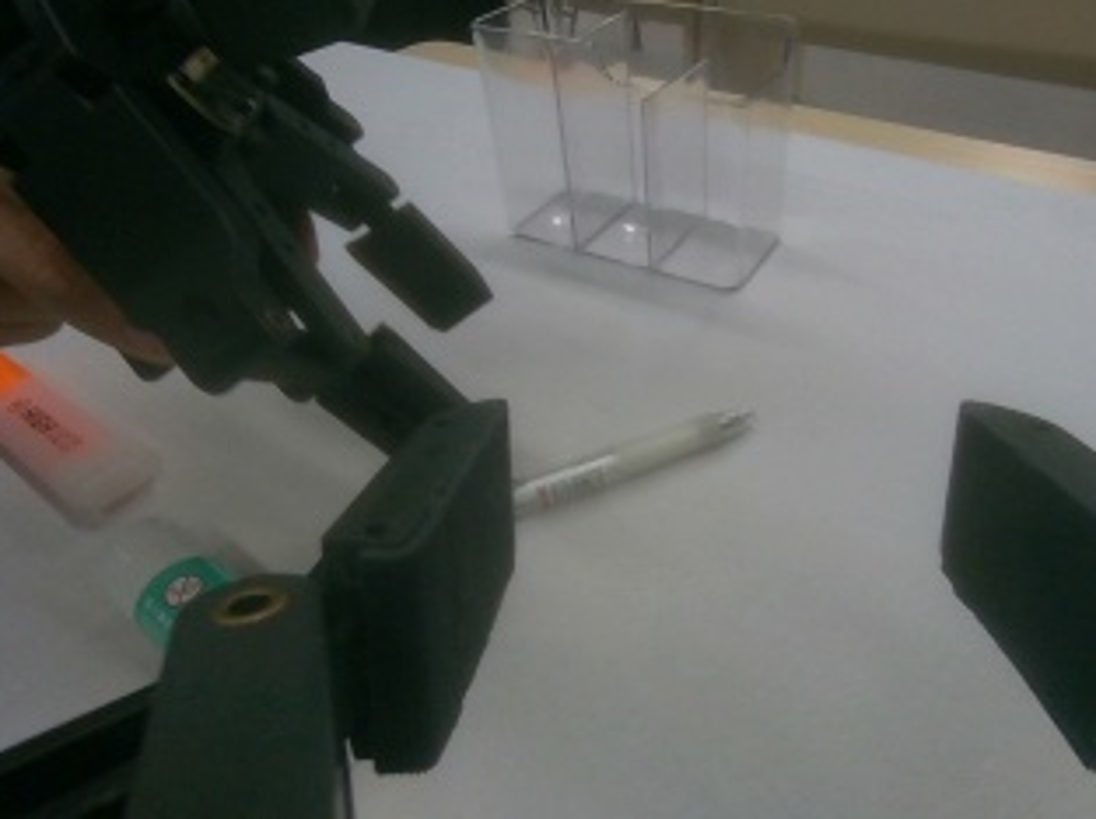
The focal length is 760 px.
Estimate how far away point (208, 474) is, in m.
0.267
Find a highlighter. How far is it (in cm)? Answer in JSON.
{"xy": [92, 467], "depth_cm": 25.4}
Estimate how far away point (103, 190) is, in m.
0.142
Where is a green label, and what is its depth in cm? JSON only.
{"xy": [169, 586], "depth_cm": 20.1}
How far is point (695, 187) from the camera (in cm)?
31.6
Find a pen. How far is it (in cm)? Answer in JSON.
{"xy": [709, 428], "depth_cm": 27.1}
